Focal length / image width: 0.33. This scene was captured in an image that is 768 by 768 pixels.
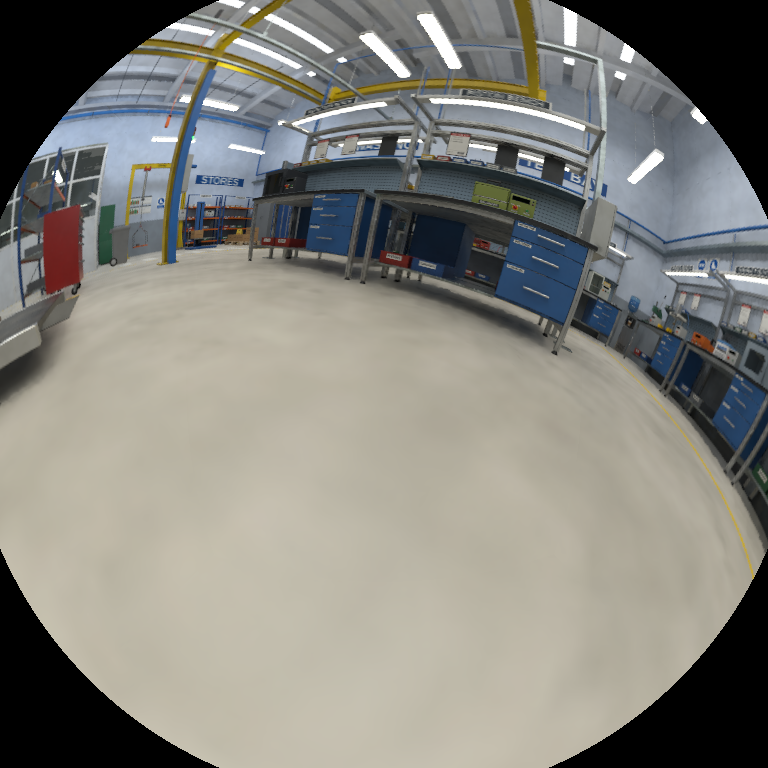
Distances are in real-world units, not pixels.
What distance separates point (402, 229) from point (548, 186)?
4.317 m

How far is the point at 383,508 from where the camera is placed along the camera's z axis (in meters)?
0.380

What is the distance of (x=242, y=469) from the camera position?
0.377 metres

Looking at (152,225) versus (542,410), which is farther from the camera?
(152,225)

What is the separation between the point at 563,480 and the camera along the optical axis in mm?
490

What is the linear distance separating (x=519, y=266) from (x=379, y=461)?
1692 millimetres

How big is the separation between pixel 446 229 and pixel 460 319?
53.00 inches

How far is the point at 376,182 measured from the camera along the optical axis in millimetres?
2278

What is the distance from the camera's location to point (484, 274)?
5.240 metres

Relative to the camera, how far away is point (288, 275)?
2.010m

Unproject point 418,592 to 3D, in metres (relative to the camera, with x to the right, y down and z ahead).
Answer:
(0.048, 0.287, 0.262)

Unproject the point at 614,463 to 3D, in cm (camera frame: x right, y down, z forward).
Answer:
(78.5, 27.1, 57.1)

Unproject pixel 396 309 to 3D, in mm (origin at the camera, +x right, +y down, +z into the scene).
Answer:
(78, -463, 1518)

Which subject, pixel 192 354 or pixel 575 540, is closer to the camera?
pixel 575 540

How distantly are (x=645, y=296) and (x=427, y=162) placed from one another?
577.8 cm

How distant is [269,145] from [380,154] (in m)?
9.332

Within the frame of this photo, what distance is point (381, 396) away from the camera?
0.663 meters

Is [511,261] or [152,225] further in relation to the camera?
[152,225]

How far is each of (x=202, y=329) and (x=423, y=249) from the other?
2417 millimetres

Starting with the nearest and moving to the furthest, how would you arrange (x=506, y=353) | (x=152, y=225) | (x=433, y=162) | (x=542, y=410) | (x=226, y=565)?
(x=226, y=565), (x=542, y=410), (x=506, y=353), (x=433, y=162), (x=152, y=225)

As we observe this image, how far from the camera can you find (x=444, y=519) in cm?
37.7

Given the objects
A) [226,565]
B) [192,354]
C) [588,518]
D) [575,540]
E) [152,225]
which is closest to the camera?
[226,565]

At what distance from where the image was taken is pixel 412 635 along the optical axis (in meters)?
0.204
